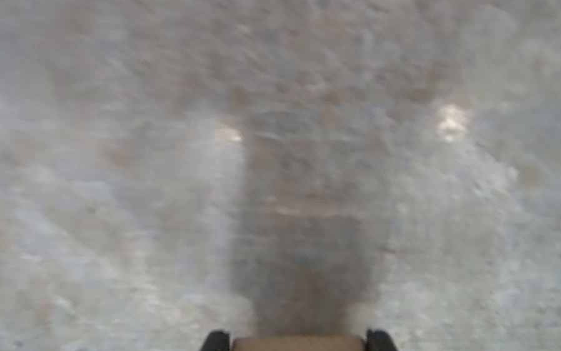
Input: Estimate depth: the point at (349,8).
Output: 6.5 cm
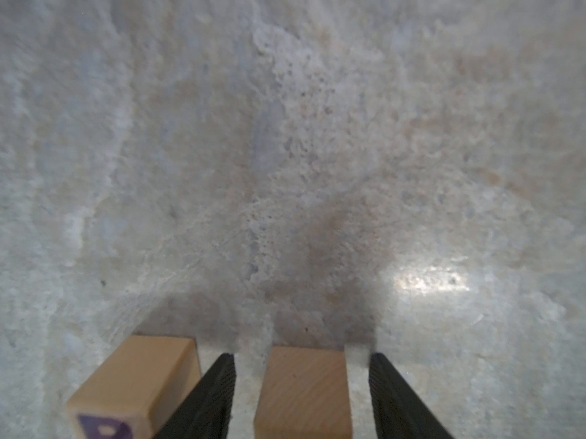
Input: Estimate depth: the point at (16,208).
Output: 9.4 cm
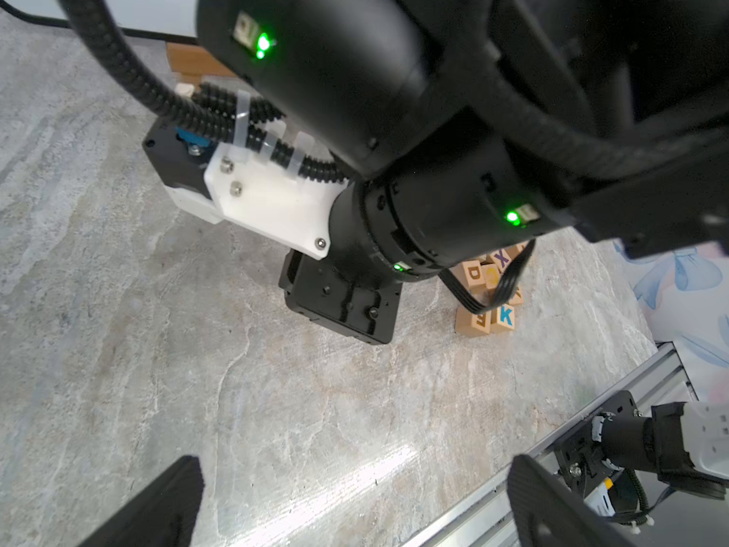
Input: Estimate depth: the point at (497,520).
Output: 35.6 cm
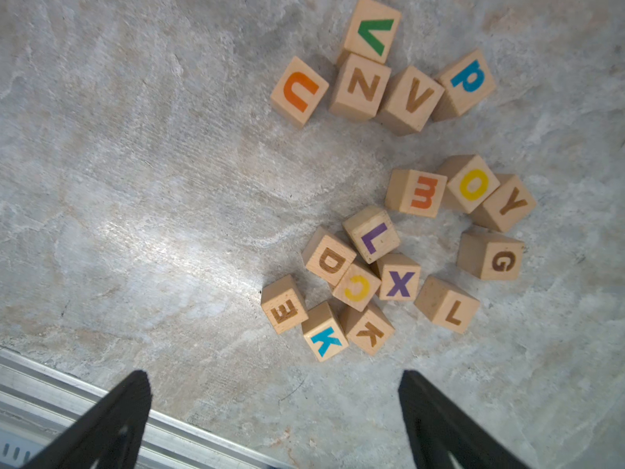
Input: Estimate depth: the point at (487,438).
Output: 6.8 cm
